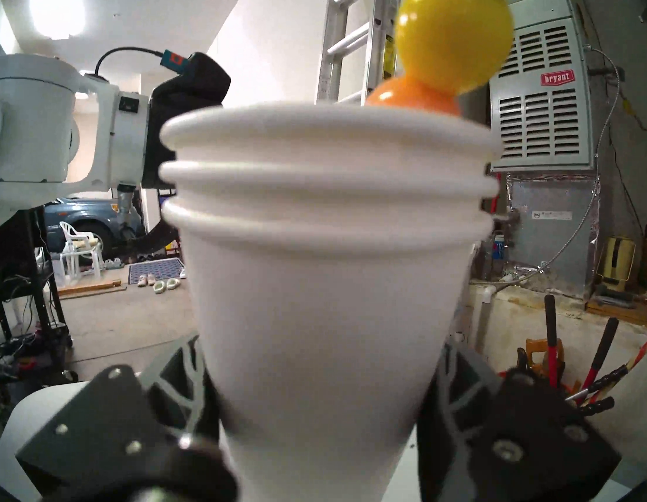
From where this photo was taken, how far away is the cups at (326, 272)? around 48 millimeters
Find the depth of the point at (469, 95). around 1350 millimeters
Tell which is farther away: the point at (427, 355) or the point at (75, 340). the point at (75, 340)
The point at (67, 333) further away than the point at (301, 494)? yep
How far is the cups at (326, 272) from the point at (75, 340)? around 2741 millimeters
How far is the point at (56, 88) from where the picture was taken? around 145 millimeters
